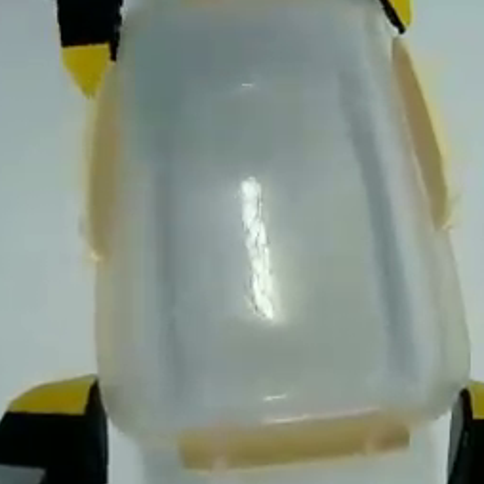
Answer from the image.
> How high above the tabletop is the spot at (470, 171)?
Its height is 0.0 cm.
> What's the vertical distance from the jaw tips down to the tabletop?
The drop is 4.3 cm.
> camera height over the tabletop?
The camera is at 18.2 cm.
